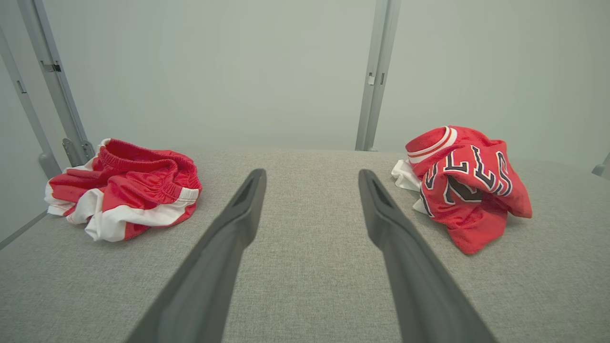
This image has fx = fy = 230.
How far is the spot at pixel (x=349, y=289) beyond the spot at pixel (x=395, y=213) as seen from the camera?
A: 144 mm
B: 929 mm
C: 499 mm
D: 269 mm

A: 144 mm

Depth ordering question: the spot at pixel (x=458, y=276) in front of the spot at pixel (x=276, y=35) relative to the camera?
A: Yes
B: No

A: Yes

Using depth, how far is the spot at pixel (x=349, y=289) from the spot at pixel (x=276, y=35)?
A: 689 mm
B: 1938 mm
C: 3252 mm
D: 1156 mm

A: 689 mm

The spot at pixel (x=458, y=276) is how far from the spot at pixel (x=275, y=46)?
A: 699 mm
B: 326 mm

A: 699 mm

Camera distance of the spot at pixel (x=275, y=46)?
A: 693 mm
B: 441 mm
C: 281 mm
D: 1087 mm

A: 693 mm

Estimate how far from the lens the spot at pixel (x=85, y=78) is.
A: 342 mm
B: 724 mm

B: 724 mm

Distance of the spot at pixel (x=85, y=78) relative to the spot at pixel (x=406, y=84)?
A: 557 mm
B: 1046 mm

B: 1046 mm

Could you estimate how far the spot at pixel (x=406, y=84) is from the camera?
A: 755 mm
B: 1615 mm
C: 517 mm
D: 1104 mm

A: 755 mm

